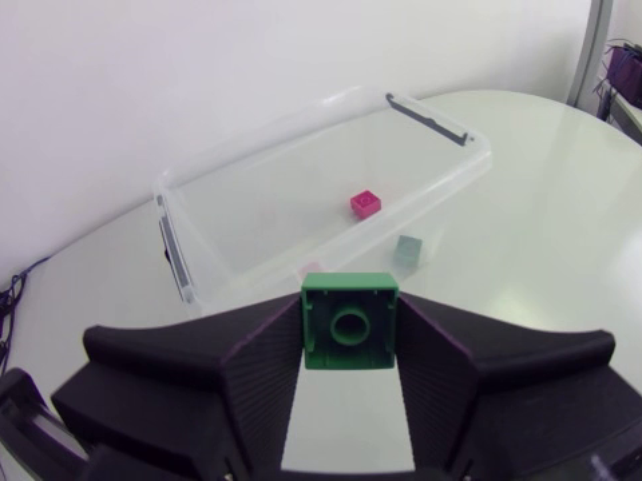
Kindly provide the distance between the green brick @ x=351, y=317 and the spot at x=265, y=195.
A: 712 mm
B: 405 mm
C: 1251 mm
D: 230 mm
B
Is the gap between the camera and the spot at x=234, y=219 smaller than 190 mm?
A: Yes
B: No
B
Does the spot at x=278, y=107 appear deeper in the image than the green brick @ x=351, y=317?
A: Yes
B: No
A
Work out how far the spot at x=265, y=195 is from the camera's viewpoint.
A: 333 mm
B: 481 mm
B
